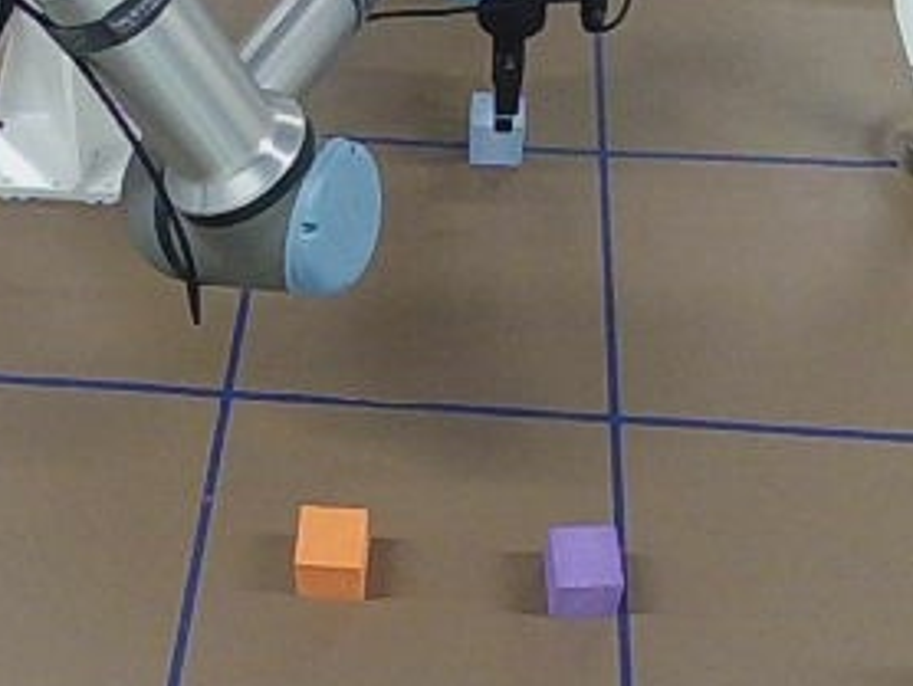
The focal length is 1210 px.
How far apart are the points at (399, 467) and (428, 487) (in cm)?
3.6
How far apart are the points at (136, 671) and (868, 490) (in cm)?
71.8
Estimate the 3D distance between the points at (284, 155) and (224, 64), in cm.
7.7
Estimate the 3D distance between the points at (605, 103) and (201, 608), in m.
0.826
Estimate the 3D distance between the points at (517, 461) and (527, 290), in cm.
22.6
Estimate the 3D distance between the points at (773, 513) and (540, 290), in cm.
35.0
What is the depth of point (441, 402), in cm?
124.1
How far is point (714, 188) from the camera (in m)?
1.422
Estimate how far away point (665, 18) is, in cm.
161.5
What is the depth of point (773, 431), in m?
1.225
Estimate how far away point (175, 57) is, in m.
0.763
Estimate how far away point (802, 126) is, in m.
1.490
